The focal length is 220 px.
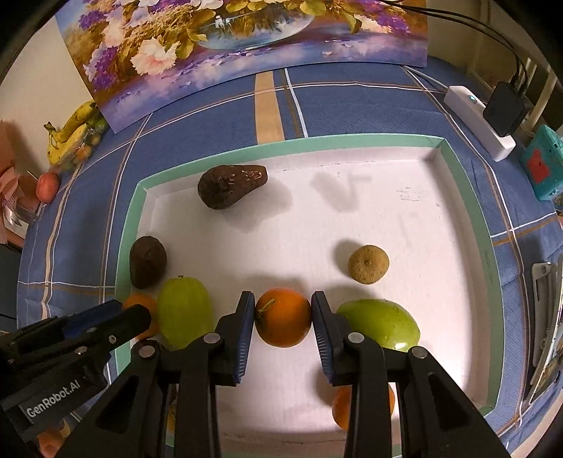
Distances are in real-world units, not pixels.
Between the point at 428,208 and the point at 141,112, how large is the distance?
442mm

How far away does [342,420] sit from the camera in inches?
3.57

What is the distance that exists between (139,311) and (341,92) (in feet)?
0.962

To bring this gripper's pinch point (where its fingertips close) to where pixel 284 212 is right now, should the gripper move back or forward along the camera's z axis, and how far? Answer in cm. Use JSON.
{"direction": "forward", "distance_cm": 3.8}

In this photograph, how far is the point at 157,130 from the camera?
0.811ft

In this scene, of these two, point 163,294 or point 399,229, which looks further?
point 399,229

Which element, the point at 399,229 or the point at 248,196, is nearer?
the point at 399,229

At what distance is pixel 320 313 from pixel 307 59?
1.114 feet

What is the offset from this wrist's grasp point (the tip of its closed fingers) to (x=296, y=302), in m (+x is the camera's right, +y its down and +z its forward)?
(0.008, -0.004, -0.018)

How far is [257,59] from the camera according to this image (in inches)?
9.22

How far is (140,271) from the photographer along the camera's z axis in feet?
0.480

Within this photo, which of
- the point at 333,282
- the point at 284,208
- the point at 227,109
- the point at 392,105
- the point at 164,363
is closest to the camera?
the point at 164,363

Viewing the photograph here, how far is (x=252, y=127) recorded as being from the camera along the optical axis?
199 millimetres

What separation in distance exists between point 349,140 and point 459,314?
0.532 ft

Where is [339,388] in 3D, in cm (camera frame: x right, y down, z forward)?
(4.0, 9.8, 11.7)

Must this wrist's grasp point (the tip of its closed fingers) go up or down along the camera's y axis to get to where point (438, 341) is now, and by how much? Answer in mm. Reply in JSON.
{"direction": "down", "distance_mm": 36}

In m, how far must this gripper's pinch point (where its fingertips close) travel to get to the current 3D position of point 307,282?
0.026

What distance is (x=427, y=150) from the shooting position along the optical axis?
0.150m

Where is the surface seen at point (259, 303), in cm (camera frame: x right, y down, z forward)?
(-1.1, 3.3, 11.2)

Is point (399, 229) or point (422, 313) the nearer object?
point (422, 313)

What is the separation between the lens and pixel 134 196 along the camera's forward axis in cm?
17.0

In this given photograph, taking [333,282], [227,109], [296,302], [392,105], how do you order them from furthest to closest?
[227,109] → [392,105] → [333,282] → [296,302]

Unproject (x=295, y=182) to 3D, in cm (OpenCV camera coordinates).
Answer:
(1.3, -4.9, 17.4)

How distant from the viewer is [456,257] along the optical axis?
13.0cm

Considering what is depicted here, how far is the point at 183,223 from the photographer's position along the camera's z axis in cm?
18.0

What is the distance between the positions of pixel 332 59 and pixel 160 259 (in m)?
0.351

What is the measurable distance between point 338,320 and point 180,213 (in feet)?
0.541
